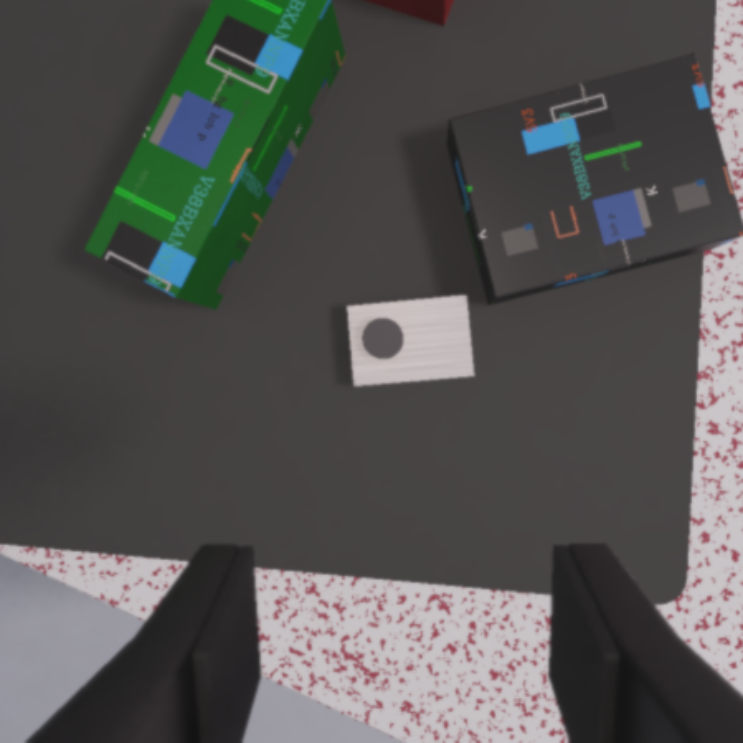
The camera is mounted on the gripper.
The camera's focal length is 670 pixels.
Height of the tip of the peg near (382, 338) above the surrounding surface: 7 millimeters
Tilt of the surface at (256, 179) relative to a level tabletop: 90 degrees
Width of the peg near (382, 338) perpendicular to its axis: 21 millimeters
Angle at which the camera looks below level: 85 degrees
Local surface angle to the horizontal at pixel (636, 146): 0 degrees
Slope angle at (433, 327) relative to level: 0 degrees
